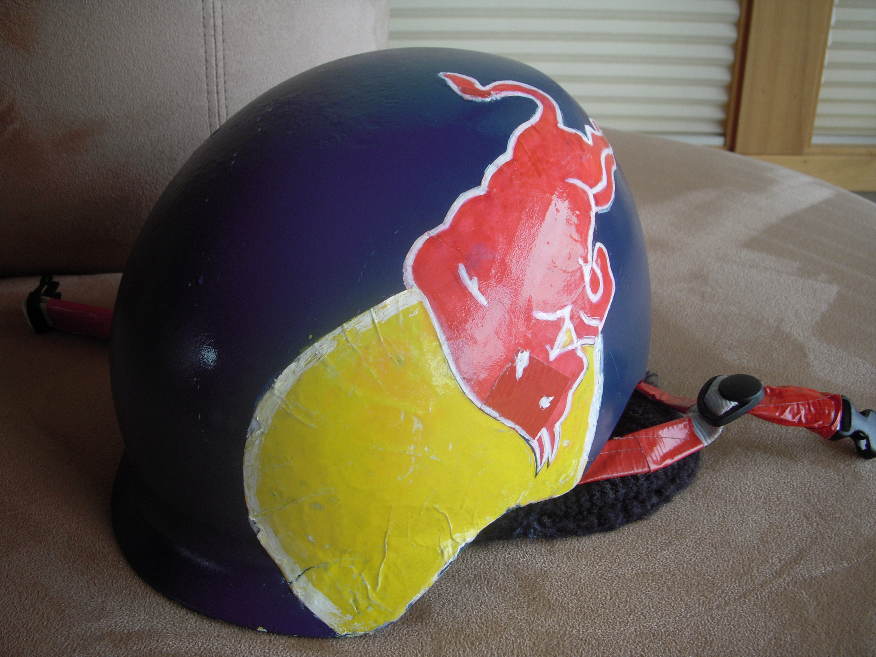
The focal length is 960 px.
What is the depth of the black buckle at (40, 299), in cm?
68.0
